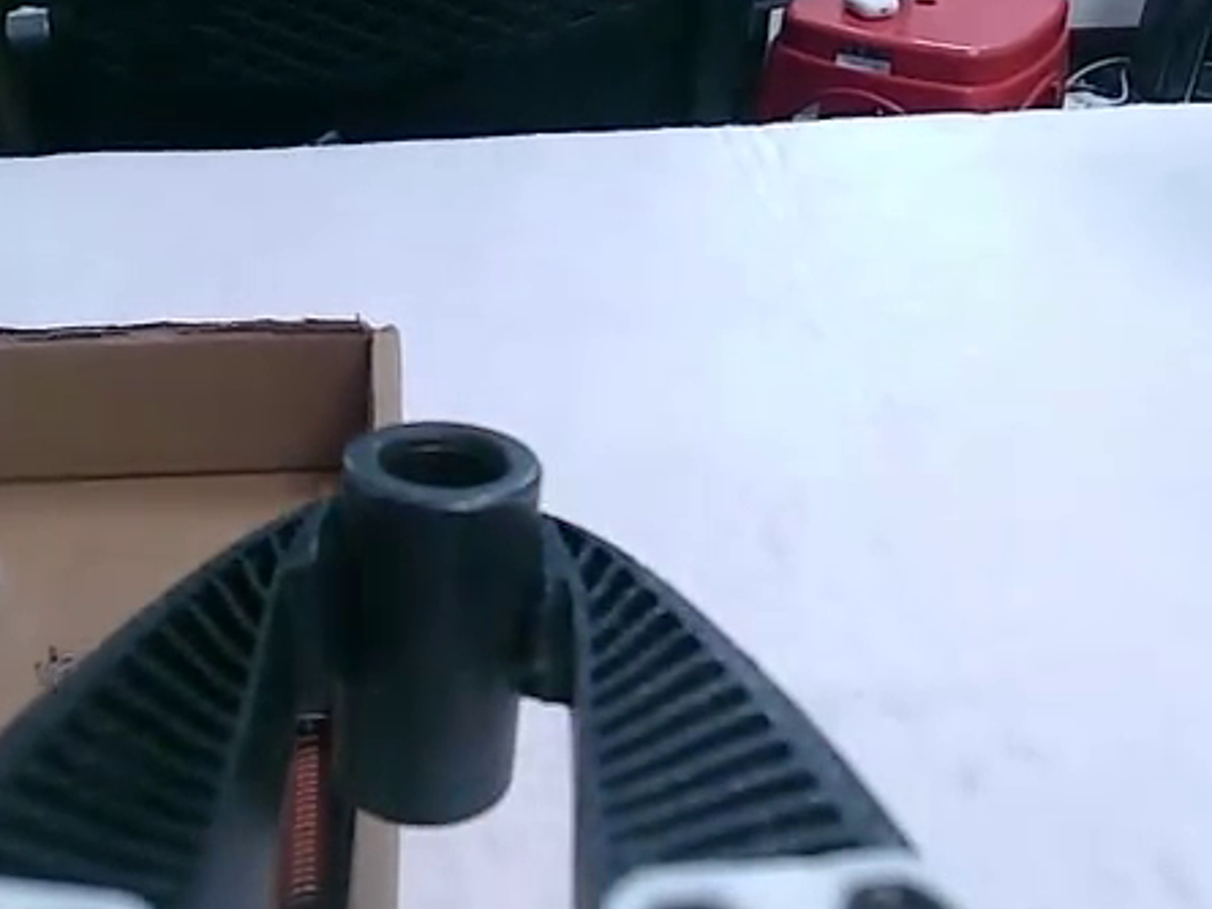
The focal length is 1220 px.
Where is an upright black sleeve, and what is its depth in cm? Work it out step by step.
Position in the image: (442, 646)
Edge pixels: (410, 822), (452, 424)
Size in the image = sqrt((452 - 410)^2 + (822 - 424)^2) = 400 px
Actual size ≈ 4.2 cm
Distance = focal length * actual size / size in the image = 1220 * 4.2 / 400 = 12.8 cm
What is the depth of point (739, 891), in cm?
7.8
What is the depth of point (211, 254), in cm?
41.1
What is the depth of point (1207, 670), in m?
0.25
